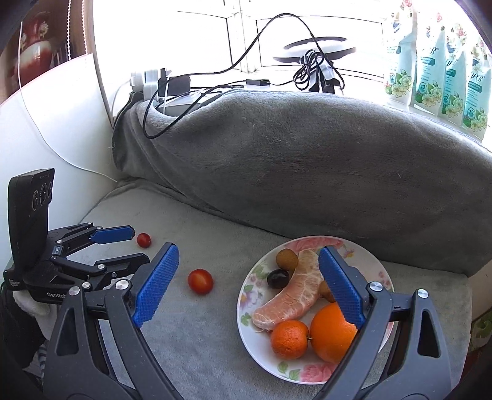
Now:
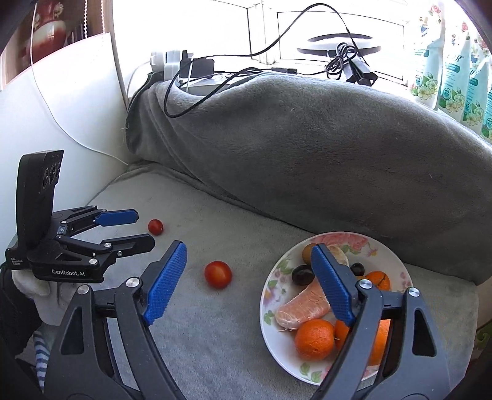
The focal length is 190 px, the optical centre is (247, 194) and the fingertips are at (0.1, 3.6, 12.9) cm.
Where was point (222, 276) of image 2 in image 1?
[204, 283]
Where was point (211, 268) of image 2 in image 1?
[194, 276]
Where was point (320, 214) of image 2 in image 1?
[294, 220]
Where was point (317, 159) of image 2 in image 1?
[282, 170]
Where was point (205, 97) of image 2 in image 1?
[178, 118]
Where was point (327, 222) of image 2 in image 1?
[302, 228]
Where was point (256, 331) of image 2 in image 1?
[237, 333]
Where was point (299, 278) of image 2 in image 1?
[273, 282]
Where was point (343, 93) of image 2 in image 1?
[302, 103]
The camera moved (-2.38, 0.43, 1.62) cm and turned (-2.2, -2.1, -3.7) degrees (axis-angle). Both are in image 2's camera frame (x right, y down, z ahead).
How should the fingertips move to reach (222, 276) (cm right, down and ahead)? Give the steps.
Same point in image 1: (204, 283)
Lens distortion: too large to triangulate
Estimated depth ~ 19.8 cm
Right of the camera ~ -2.7 cm
Down from the camera ~ 9.2 cm
Offset = (right, down, depth) - fingertips = (-2.7, 9.2, 19.8) - (0.1, 3.6, 12.9) = (-2.8, 5.6, 6.9) cm
Between the fingers? no
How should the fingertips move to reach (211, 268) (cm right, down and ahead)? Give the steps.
Same point in image 1: (194, 276)
Lens distortion: too large to triangulate
Estimated depth ~ 20.2 cm
Right of the camera ~ -4.0 cm
Down from the camera ~ 8.4 cm
Offset = (right, down, depth) - fingertips = (-4.0, 8.4, 20.2) - (0.1, 3.6, 12.9) = (-4.1, 4.8, 7.3) cm
Between the fingers? no
